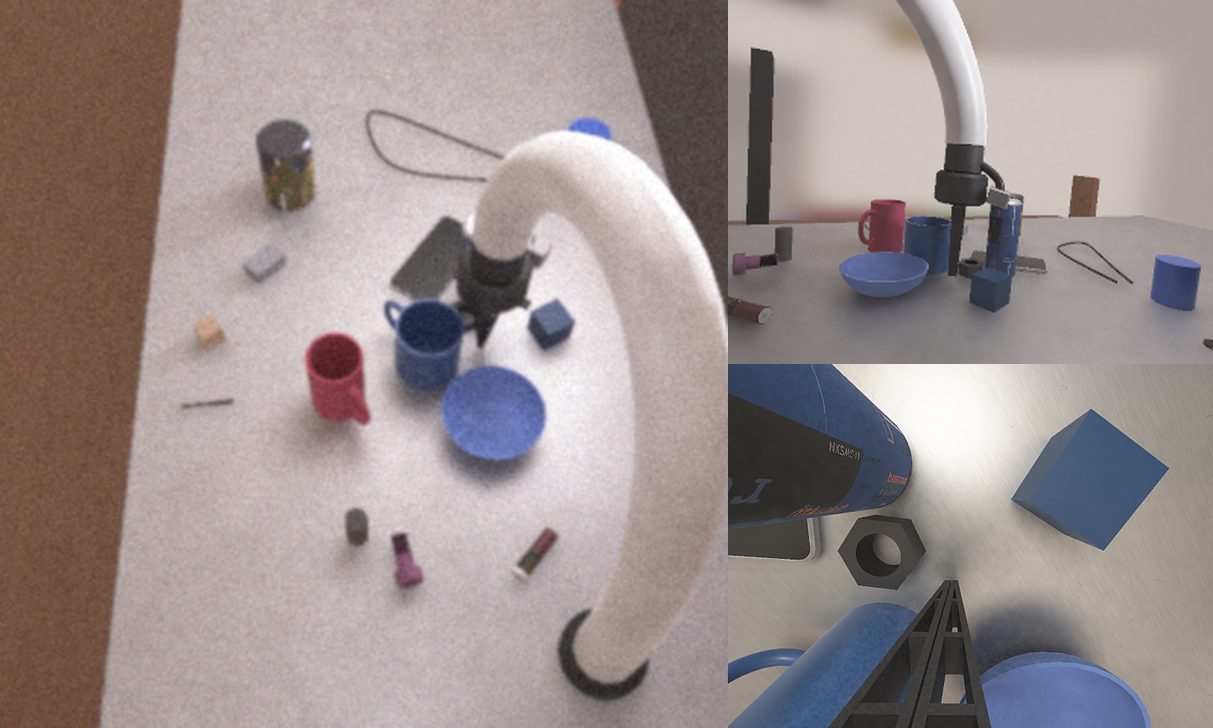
Please tell me the depth of the point at (1129, 667) as seen from the camera. (Unit: centimeters) No need to be exact. Write numbers in words.
Sixteen centimetres.
What depth does the camera see the mug at (822, 669) at (centimeters)? No need to be exact. Write numbers in words.
Nine centimetres.
Is the can at (807, 446) farther from the camera than the block at (1089, 481), or is it the other way around?
The block.
From this vantage point, how far off is the nut at (866, 558) (centimeters)? No need to be exact. Write numbers in words.
Thirteen centimetres.
Is the camera more than 8 centimetres away from the bowl at (1058, 694)?
Yes.
quick q: the point at (1163, 660) under 8 centimetres from the cam?
No.
For this image, determine the depth of the point at (1015, 511). (Unit: centimeters) No need to be exact. Write numbers in words.
Thirteen centimetres.
